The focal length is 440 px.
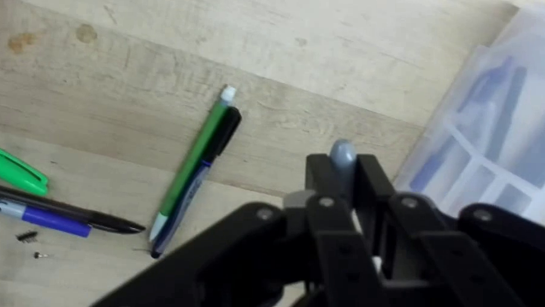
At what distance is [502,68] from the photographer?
314mm

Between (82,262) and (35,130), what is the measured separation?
122 millimetres

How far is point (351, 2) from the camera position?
0.29 metres

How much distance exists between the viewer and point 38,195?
1.072ft

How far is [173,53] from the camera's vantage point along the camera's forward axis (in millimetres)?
289

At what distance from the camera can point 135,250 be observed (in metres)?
0.36

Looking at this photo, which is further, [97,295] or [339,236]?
[97,295]

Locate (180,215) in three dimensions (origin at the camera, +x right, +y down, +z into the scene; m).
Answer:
(-0.071, 0.048, 0.343)

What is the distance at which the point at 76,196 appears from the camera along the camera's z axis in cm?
33.2

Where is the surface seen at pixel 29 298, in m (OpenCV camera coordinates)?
(-0.205, 0.123, 0.374)

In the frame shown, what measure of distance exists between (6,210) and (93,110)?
0.10 metres

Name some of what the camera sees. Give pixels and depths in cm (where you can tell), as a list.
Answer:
- blue marker (56, 222): 32.9 cm
- slim green pen (189, 163): 32.5 cm
- all-dark pen (117, 223): 34.4 cm
- green-capped marker (12, 169): 30.7 cm
- clear box (529, 108)

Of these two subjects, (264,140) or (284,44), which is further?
(264,140)

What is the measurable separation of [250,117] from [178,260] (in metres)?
0.23

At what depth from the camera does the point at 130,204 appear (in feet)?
1.12

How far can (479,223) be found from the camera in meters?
0.12

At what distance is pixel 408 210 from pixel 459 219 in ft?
0.05

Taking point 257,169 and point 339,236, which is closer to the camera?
point 339,236
